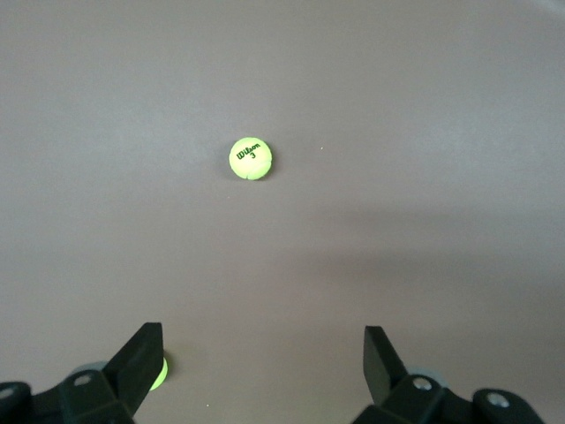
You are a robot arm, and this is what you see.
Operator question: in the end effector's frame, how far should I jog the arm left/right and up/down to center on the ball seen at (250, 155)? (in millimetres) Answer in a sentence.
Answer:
Shift 45 mm to the left and 124 mm up.
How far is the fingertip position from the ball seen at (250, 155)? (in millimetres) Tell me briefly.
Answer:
My estimate: 405 mm.
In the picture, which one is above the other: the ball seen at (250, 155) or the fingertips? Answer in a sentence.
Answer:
In the picture, the ball seen at (250, 155) is above the fingertips.
